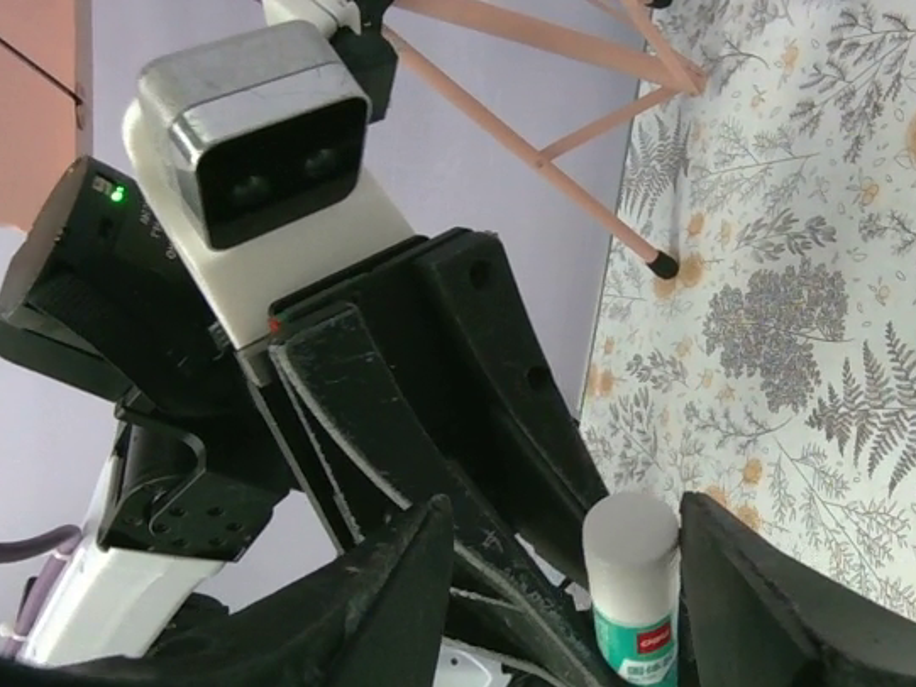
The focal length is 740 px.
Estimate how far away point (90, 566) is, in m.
0.32
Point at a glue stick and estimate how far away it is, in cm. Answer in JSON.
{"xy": [629, 525], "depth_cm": 15.1}
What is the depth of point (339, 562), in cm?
10.0
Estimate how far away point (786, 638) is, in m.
0.07
